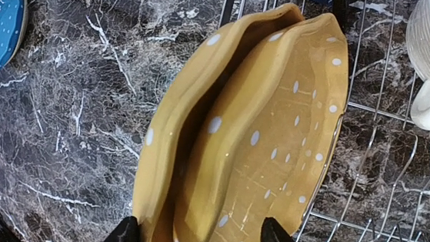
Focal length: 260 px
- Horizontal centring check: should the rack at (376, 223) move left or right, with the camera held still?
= left
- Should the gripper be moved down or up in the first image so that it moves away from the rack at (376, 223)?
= up
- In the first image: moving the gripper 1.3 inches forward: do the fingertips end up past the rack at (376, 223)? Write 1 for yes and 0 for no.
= 0
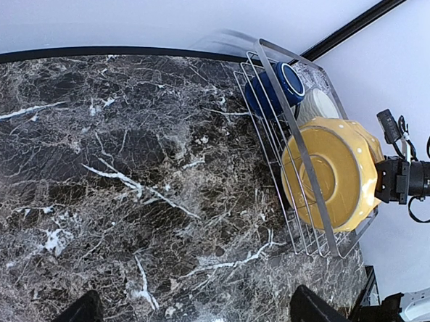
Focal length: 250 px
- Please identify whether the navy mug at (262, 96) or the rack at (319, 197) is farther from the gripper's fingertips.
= navy mug
